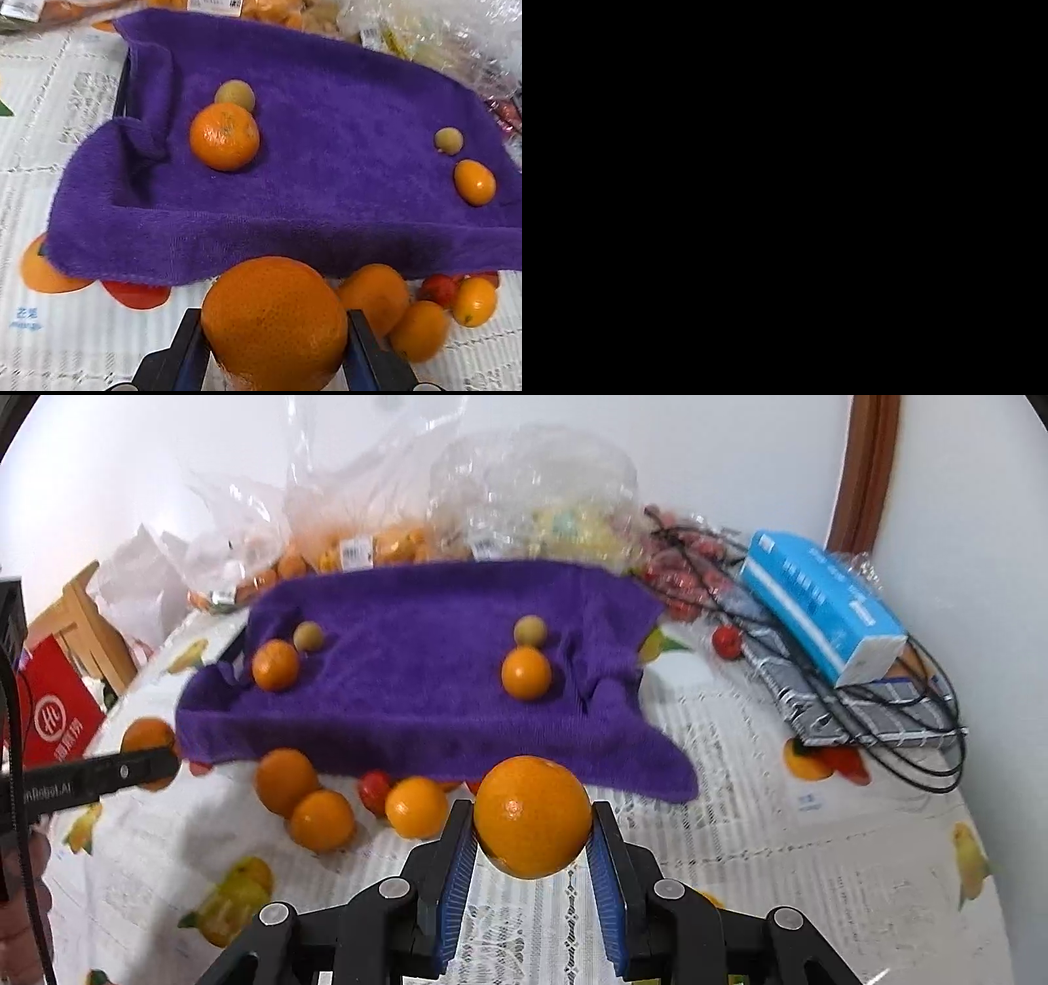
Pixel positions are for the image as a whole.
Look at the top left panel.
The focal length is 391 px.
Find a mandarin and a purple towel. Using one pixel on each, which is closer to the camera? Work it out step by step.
Mandarin: at (224, 135), depth ≈ 21.8 cm
Purple towel: at (344, 187), depth ≈ 26.2 cm
Comparison: 21.8 < 26.2
Closer: mandarin
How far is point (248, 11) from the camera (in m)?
0.34
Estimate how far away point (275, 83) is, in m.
0.31
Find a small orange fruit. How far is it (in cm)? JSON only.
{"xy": [474, 181], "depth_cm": 28.4}
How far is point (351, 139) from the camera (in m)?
0.29
